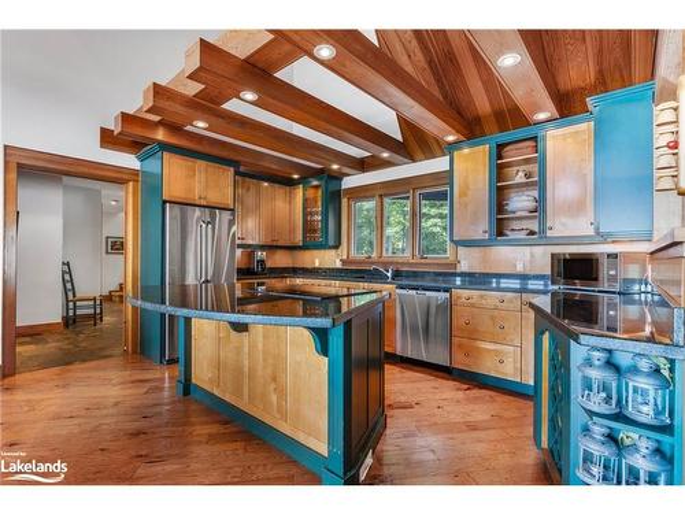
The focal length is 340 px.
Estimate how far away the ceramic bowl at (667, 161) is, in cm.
155.3
